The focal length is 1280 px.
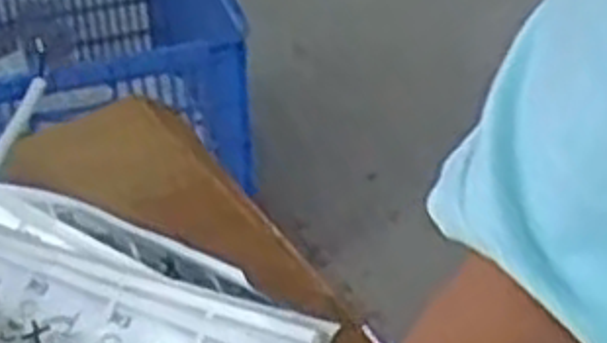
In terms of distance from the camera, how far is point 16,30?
2454 millimetres

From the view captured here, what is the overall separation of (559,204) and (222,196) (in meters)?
0.282

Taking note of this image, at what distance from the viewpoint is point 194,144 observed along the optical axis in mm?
645

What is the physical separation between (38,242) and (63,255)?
18 millimetres

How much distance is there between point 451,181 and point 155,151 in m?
0.270

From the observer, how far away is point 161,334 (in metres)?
0.459

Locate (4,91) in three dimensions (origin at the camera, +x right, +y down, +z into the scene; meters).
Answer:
(-0.381, -0.103, 1.623)

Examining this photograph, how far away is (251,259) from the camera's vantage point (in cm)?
56.1

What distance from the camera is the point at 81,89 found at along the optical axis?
1.610 metres

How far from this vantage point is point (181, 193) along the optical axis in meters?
0.605

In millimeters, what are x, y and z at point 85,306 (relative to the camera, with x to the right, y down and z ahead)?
(-83, 51, 480)

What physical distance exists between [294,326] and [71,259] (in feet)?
0.350

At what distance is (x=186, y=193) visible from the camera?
60.7 centimetres

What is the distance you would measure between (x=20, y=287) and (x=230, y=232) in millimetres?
112

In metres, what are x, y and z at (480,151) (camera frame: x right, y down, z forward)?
(0.051, -0.005, 0.381)

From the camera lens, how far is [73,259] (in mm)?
504

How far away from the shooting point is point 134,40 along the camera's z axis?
2.362 meters
